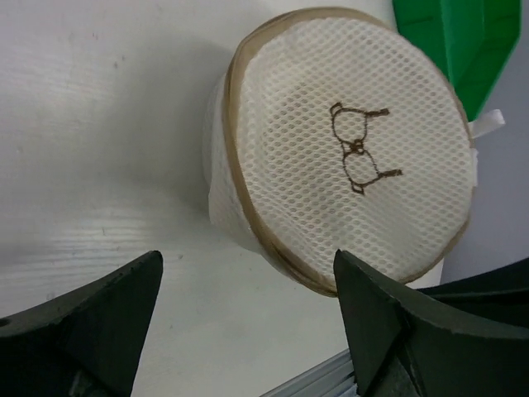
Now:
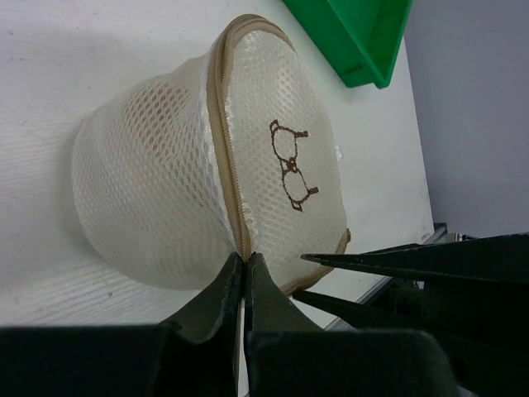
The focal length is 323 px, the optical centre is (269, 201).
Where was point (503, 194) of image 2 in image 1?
hidden
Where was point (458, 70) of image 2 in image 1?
[508, 157]
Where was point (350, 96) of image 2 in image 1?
hidden
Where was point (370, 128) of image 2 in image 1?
hidden
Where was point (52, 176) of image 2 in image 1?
[176, 119]
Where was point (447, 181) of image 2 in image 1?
[462, 254]
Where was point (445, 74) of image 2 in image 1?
[494, 156]
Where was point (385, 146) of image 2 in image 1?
hidden
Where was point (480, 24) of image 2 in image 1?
out of view
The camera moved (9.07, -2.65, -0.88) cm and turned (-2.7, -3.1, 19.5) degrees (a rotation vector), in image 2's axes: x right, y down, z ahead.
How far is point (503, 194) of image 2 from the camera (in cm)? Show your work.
In image 1: hidden, so can't triangulate
Estimated depth ≈ 64.4 cm
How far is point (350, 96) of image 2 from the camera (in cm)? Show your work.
In image 1: hidden, so can't triangulate
Estimated depth ≈ 51.0 cm
